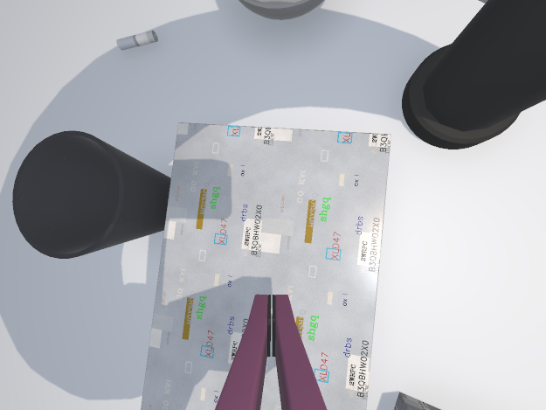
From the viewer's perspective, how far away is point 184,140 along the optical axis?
0.644 feet

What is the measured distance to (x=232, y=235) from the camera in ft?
0.61

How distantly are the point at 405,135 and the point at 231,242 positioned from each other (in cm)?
18.8

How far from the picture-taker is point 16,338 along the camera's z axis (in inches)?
10.69

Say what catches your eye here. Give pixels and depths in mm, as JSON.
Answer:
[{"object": "cup", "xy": [86, 196], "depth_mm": 206}, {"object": "box", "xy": [267, 243], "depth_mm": 181}, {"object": "battery", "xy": [137, 40], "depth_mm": 260}]

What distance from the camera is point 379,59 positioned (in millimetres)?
229

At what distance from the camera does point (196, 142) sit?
7.66 inches

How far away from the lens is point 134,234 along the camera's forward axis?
184 mm

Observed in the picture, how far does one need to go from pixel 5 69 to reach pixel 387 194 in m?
0.48

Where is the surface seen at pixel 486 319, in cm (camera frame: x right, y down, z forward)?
(18.4, 9.9, 20.4)

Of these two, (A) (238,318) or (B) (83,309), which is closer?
(A) (238,318)

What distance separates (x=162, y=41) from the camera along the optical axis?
0.870 ft

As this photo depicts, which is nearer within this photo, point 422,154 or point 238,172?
point 238,172

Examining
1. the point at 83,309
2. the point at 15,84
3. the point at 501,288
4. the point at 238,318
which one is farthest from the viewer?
the point at 15,84

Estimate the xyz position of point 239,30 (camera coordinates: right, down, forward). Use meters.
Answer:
(-0.036, -0.188, 0.252)

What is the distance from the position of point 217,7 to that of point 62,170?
229 millimetres

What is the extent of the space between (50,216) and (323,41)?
28.7 centimetres

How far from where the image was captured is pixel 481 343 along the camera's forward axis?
0.20 metres
